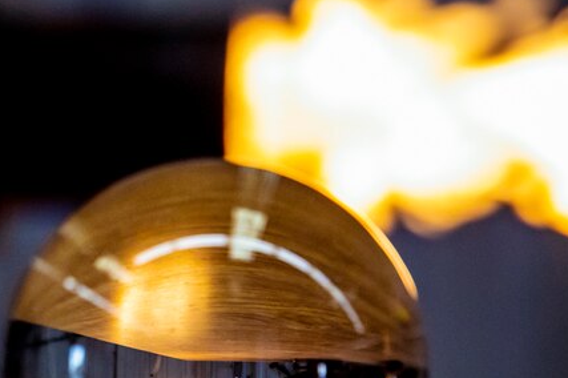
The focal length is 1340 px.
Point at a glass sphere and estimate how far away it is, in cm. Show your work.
Position in the image: (213, 354)
Opposite edges: (5, 357), (425, 350)
Span in the image = √((425 - 5)² + (357 - 350)²) = 420 px
Real span ≈ 8.0 cm
Depth = focal length · real span / span in the image = 1340 · 8.0 / 420 = 25.5 cm
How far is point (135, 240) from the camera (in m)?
0.258
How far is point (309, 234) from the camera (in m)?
0.259
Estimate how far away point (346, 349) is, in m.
0.253
